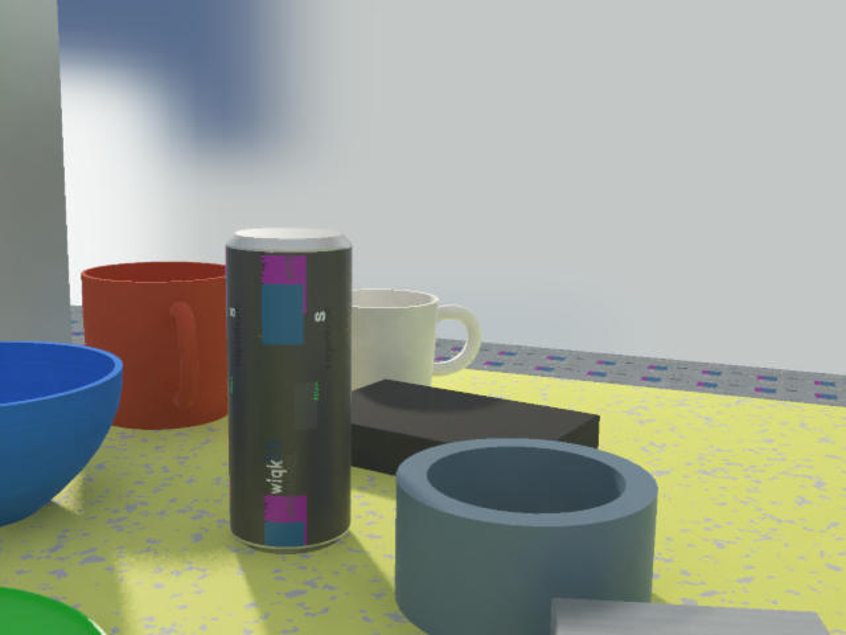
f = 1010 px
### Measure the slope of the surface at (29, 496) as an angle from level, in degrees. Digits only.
48

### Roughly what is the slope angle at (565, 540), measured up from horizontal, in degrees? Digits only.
90

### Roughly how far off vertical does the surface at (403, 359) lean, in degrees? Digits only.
4

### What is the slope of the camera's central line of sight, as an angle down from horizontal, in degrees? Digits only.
10

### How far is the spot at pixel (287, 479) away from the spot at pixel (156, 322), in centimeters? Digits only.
20.2

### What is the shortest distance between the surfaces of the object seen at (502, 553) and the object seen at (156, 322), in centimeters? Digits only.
19.5

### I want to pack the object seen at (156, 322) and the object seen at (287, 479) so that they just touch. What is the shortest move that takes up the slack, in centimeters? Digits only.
11.4

